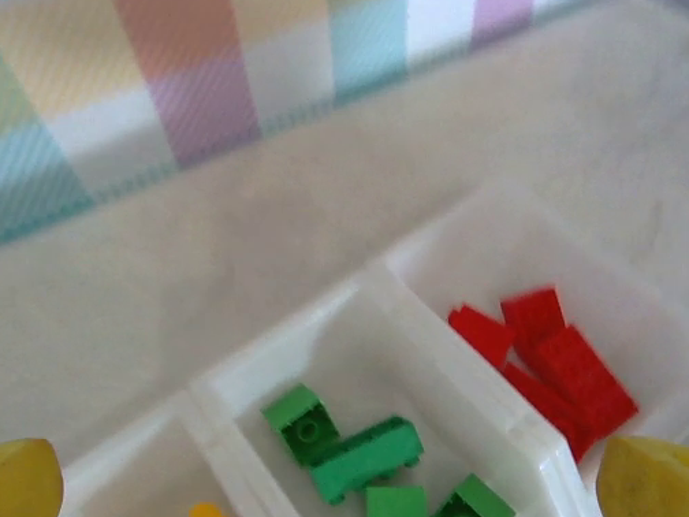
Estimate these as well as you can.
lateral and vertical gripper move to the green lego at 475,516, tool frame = Right by 8.1 centimeters / down by 17.3 centimeters.
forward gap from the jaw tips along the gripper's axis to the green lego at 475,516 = 13.0 centimeters.
